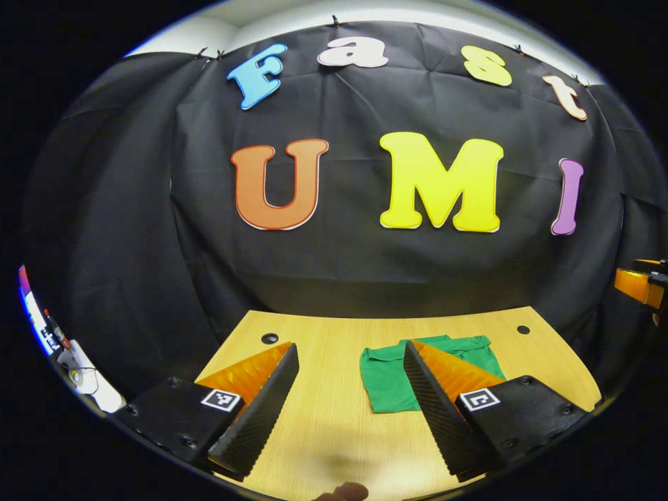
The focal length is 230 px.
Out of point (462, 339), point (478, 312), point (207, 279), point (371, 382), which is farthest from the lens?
point (207, 279)

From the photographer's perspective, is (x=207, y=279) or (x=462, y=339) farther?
(x=207, y=279)

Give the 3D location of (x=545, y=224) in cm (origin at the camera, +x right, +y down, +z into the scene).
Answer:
(66.1, -10.3, 45.8)

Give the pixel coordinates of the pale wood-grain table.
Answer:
(330, 432)

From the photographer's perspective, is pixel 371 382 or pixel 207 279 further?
pixel 207 279

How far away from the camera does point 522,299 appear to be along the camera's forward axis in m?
0.553

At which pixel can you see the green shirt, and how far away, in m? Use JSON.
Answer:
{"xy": [392, 379], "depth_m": 0.422}

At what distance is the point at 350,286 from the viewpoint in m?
0.628

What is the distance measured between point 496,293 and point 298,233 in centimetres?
66.0

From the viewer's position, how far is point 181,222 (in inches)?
25.09

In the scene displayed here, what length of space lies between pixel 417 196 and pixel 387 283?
0.925 feet

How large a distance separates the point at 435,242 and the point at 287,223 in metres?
0.410

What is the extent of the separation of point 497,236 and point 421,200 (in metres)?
0.256

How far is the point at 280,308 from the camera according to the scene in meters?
0.714

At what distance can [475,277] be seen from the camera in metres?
0.555

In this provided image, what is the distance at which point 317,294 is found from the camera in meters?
0.663

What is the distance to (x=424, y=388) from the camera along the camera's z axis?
0.091 meters

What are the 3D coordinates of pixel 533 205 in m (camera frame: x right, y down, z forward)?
(0.581, -0.160, 0.448)

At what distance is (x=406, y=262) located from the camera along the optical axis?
57.8cm
